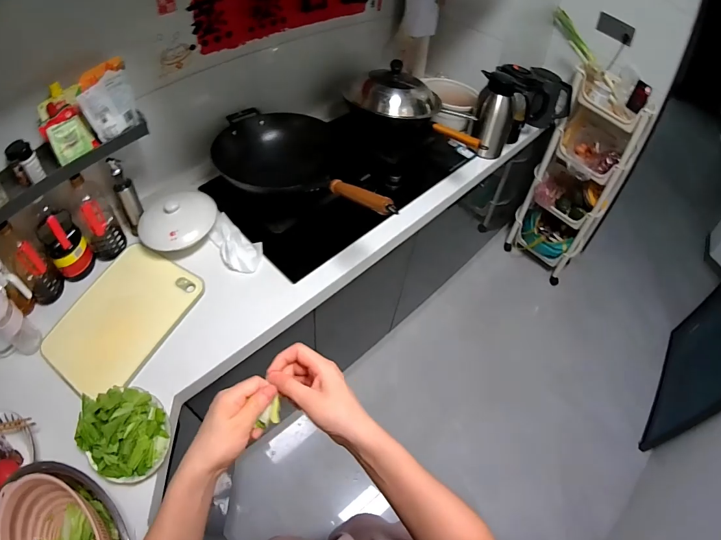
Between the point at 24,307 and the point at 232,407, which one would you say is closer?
the point at 232,407

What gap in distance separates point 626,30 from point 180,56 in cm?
172.3

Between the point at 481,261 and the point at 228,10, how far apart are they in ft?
5.223

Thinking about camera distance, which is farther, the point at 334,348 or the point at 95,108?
the point at 334,348

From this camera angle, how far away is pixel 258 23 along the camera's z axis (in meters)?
0.893

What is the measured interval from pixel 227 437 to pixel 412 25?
53.81 inches

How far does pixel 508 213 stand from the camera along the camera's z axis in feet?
6.601

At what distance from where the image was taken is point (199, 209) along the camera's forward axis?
891mm

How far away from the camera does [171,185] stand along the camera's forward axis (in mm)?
1047

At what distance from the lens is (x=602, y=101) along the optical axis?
1.304 meters

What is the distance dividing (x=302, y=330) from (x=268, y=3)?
0.871 metres

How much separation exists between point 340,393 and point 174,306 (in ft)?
1.842

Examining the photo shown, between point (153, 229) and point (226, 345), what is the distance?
0.335 metres

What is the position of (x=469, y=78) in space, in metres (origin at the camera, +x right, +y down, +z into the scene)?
(0.447, -0.757, 1.418)

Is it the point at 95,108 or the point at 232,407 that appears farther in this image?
the point at 95,108

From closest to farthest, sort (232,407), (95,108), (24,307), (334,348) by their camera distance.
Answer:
(232,407) < (95,108) < (24,307) < (334,348)

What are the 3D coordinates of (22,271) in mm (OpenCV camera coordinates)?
(-794, 5, 696)

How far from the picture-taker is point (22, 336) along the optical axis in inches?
27.33

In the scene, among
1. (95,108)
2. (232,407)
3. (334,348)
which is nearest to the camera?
(232,407)

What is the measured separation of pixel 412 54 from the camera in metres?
1.336

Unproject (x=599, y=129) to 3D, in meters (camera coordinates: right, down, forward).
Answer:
(1.097, -0.627, 1.496)

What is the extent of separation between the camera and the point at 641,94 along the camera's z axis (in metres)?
1.283

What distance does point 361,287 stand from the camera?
3.613 ft
